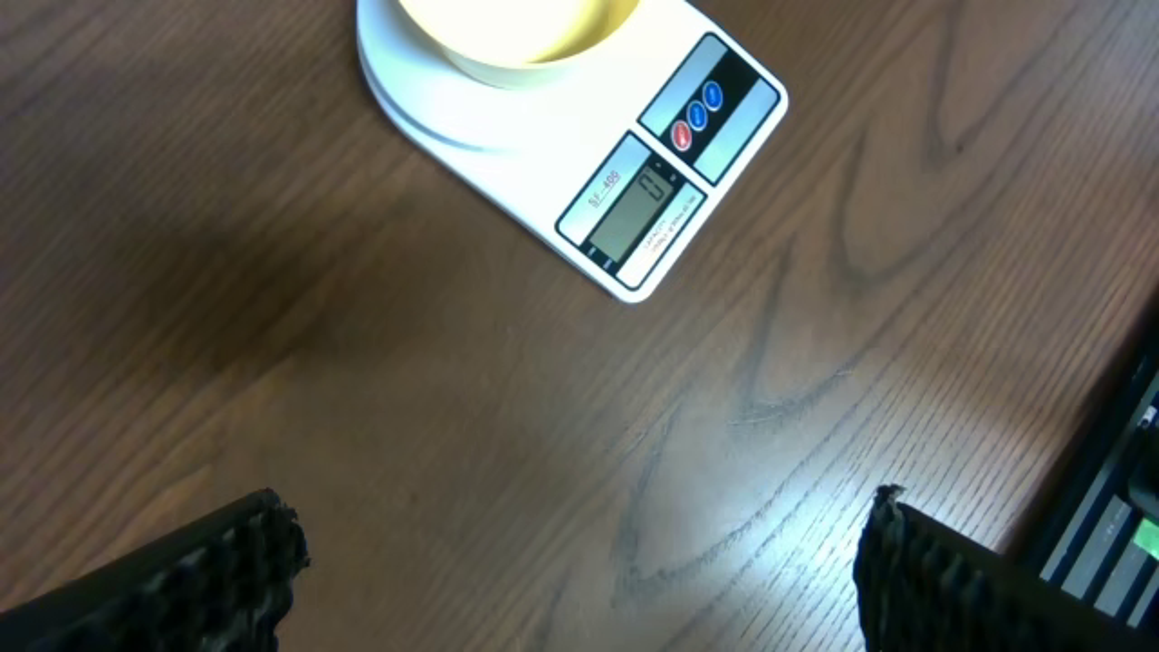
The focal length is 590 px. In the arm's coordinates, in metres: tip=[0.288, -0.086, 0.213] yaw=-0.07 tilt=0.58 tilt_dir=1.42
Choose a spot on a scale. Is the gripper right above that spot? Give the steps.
Scale: pixel (605, 153)
Going straight down, the gripper lands at: (559, 440)
Offset right in the picture ≈ 0.021 m
Offset up in the picture ≈ 0.150 m
Picture right, in the arm's axes = (cos(yaw), sin(yaw)) = (cos(-0.07), sin(-0.07)) = (0.998, -0.070)
Picture up, in the arm's axes = (-sin(yaw), cos(yaw)) = (0.070, 0.998)
Move = offset right * picture right + offset up * picture up = 0.021 * (0.998, -0.070) + 0.150 * (0.070, 0.998) = (0.031, 0.148) m
New position = tip + move = (0.288, -0.086) + (0.031, 0.148) = (0.319, 0.062) m
Length of the move = sqrt(0.031^2 + 0.148^2) = 0.151 m
Lined up (within 0.02 m)? 0.151 >= 0.02, so no
